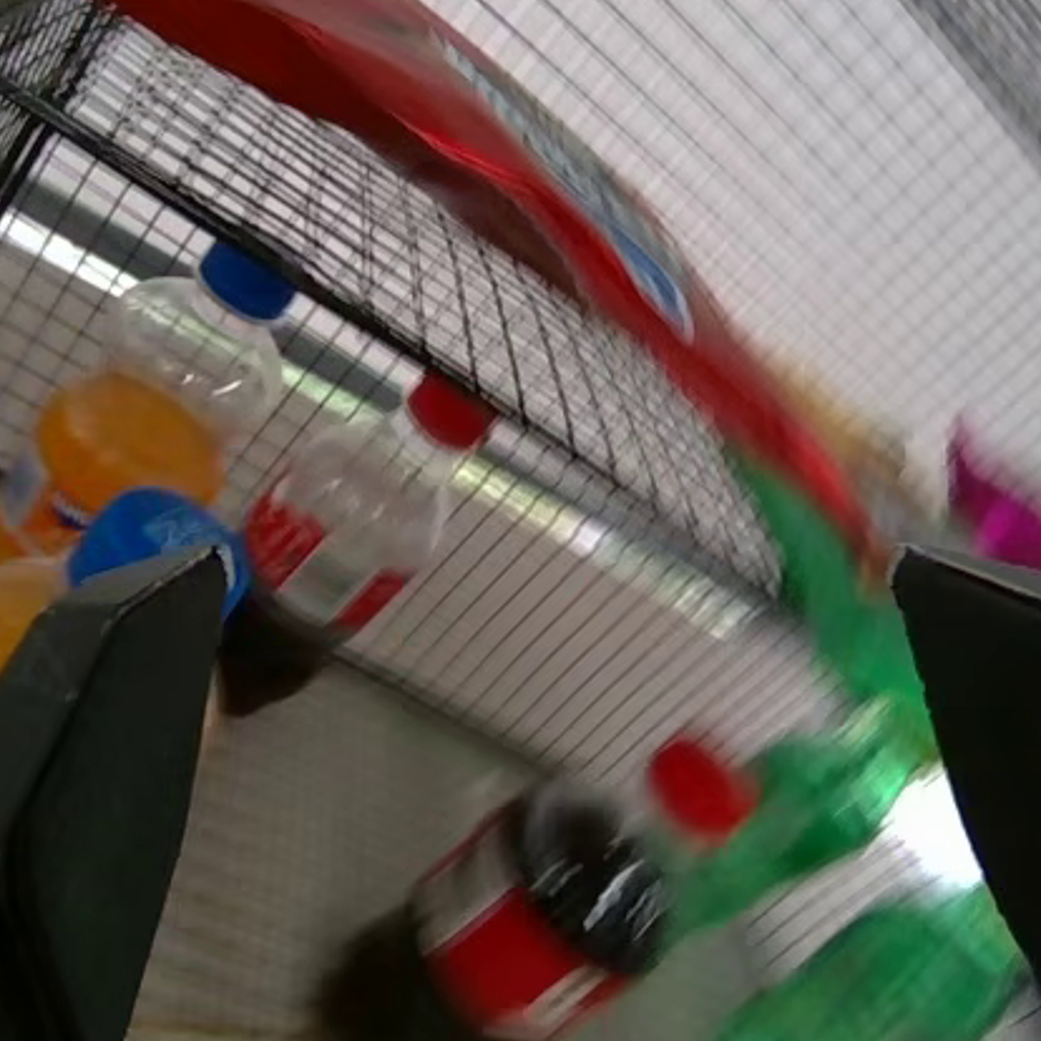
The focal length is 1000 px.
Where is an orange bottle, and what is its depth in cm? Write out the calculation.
Pixel: (189, 380)
Edges: (74, 382), (222, 473)
Size in the image = sqrt((222 - 74)^2 + (473 - 382)^2) = 174 px
True size ≈ 6.0 cm
Distance = focal length * true size / size in the image = 1000 * 6.0 / 174 = 34.5 cm
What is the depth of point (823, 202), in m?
0.518
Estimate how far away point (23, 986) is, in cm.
6.4
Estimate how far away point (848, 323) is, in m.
0.552
